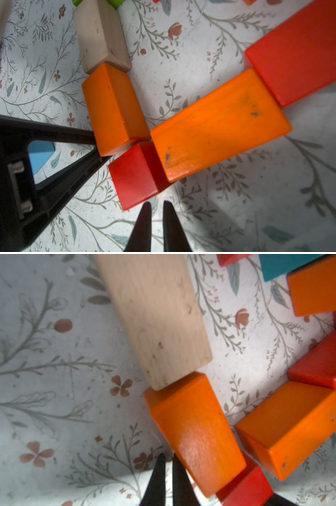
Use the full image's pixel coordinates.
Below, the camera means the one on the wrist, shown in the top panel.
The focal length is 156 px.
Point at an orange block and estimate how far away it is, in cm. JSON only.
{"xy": [111, 109], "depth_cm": 10.8}
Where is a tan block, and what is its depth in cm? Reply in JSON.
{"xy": [99, 32], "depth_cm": 11.9}
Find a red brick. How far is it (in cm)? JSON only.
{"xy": [318, 44], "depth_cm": 5.8}
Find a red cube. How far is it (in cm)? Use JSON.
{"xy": [135, 176], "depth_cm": 9.3}
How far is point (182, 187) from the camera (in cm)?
11.0
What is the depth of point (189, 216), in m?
0.106
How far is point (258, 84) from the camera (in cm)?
6.6
